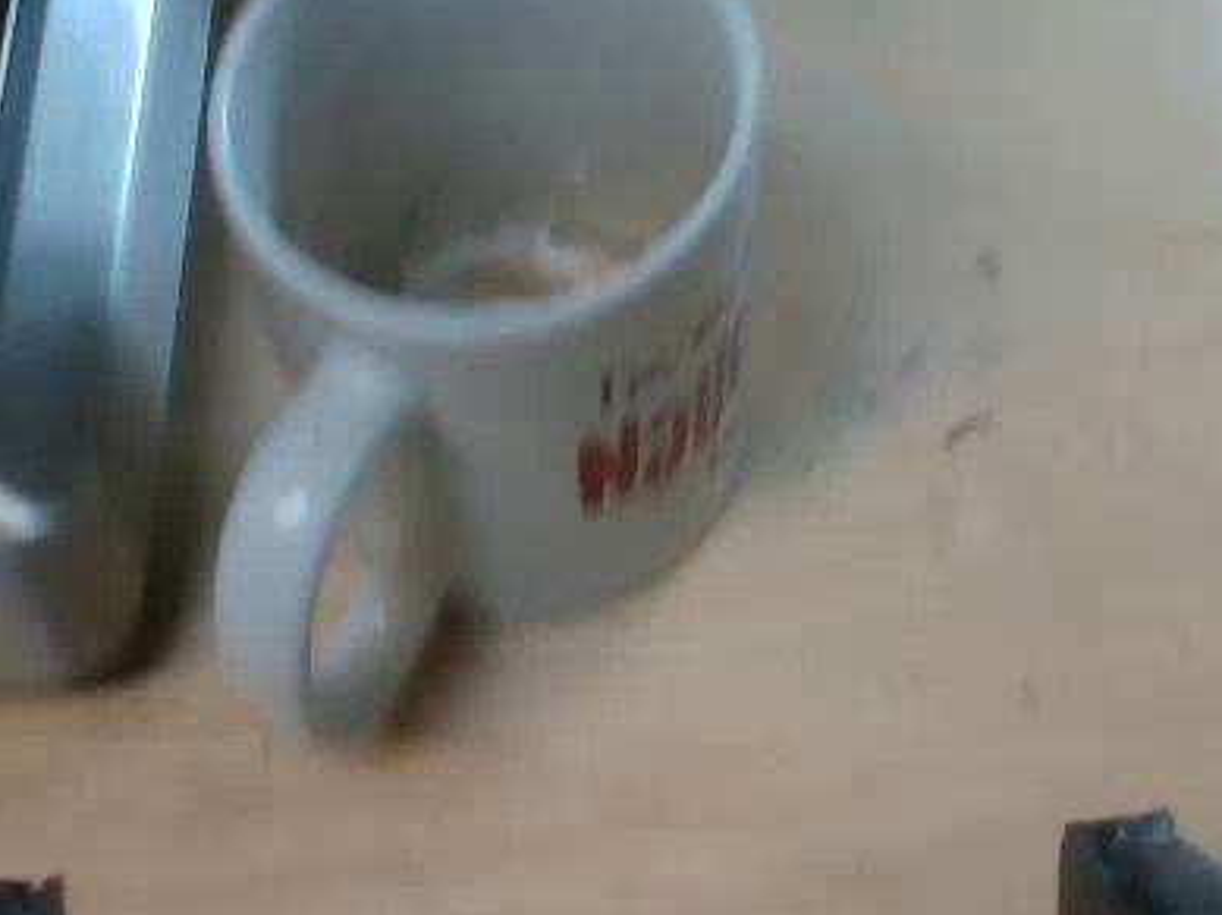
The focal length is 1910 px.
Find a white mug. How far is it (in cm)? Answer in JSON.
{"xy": [494, 51], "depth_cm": 32.3}
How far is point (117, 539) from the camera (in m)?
0.328
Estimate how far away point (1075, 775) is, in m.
0.330
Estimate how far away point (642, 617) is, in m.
0.350
